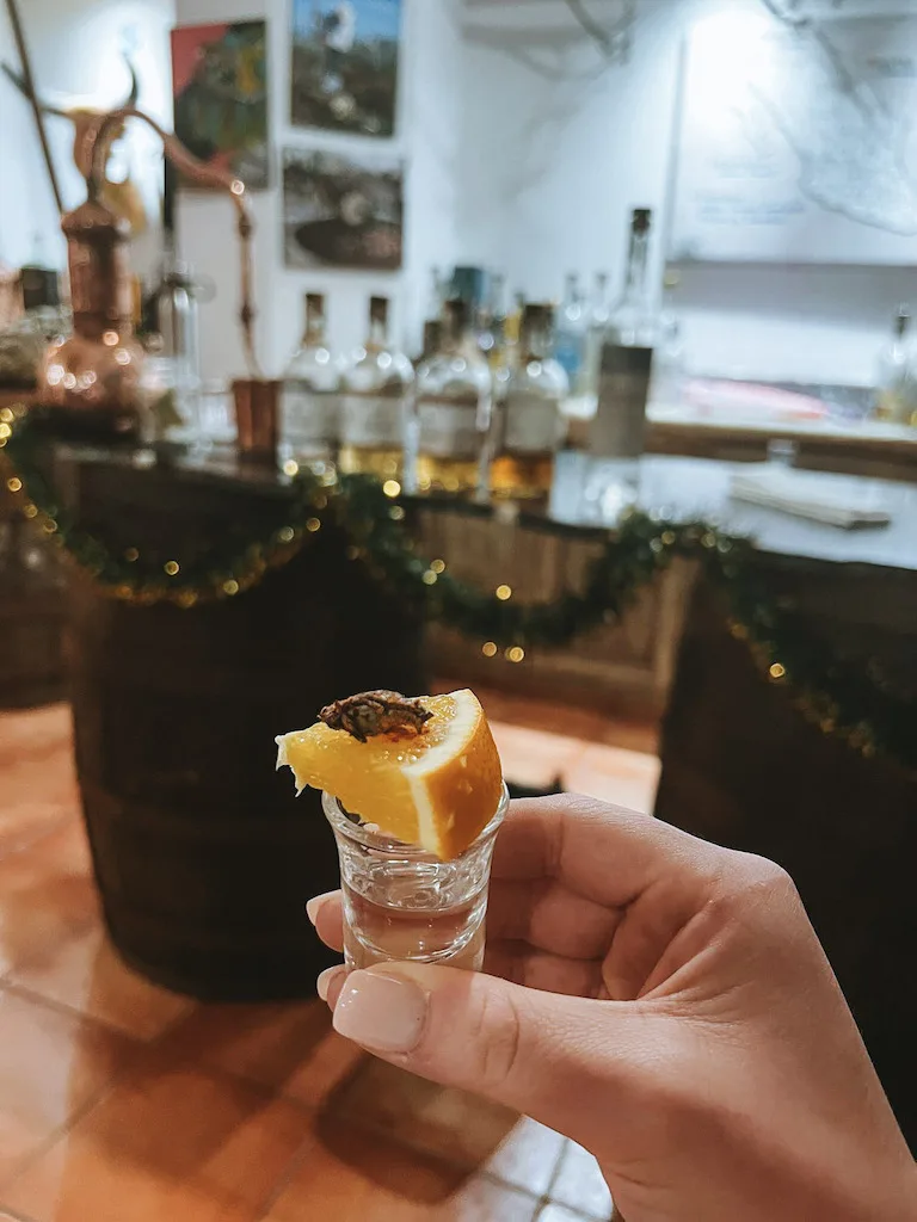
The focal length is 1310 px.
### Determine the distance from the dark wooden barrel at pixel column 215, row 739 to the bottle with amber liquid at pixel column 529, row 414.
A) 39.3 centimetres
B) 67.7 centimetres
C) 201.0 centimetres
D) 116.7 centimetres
B)

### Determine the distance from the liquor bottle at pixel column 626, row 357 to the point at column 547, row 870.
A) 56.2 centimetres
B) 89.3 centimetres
B)

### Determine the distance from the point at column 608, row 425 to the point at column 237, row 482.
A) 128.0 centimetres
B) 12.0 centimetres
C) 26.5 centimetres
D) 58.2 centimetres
D)

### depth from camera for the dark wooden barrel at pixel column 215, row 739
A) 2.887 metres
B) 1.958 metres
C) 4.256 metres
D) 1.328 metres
B)

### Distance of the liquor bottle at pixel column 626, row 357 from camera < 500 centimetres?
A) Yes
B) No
A)

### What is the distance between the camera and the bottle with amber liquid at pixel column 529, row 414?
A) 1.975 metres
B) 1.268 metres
A)

